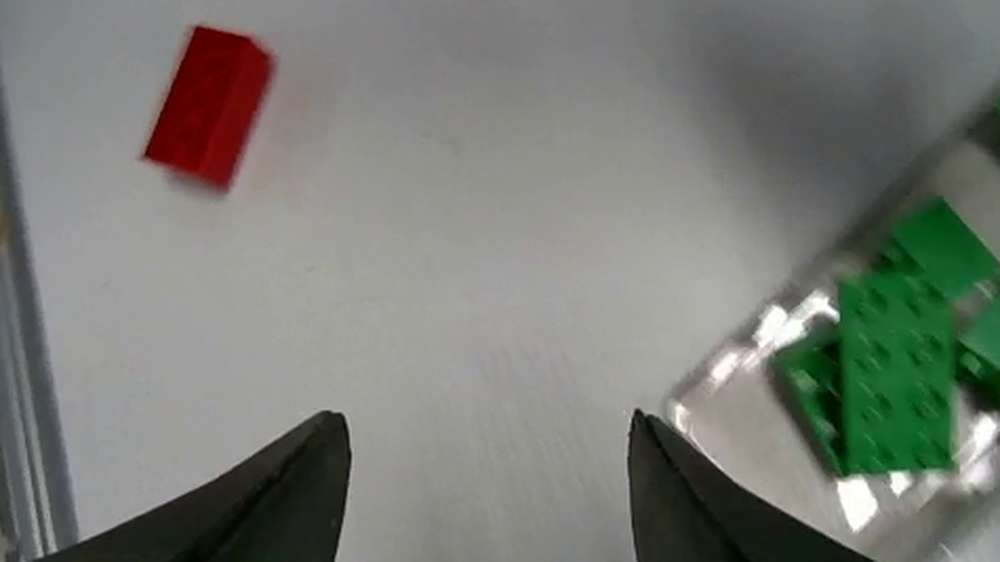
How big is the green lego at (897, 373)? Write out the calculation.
Physical span ≈ 6.2 cm
Edges: (897, 272), (897, 470)
Apparent span = 470 − 272 = 198 px
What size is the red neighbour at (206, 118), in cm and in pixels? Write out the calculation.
Physical span ≈ 6.4 cm
Edges: (185, 173), (239, 34)
Apparent span = √((239 − 185)² + (173 − 34)²) = 149 px
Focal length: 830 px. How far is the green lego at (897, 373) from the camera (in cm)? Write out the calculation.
Distance from the camera = focal length × physical span / apparent span = 830 × 6.2 / 198 = 26.0 cm
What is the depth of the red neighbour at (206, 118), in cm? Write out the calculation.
Distance from the camera = focal length × physical span / apparent span = 830 × 6.4 / 149 = 35.7 cm
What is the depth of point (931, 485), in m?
0.277
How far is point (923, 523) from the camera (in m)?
0.276
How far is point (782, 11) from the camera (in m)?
0.317
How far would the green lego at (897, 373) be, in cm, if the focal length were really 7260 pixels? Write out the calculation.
Distance from the camera = focal length × physical span / apparent span = 7260 × 6.2 / 198 = 227.3 cm
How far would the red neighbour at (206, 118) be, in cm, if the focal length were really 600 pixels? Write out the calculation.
Distance from the camera = focal length × physical span / apparent span = 600 × 6.4 / 149 = 25.8 cm
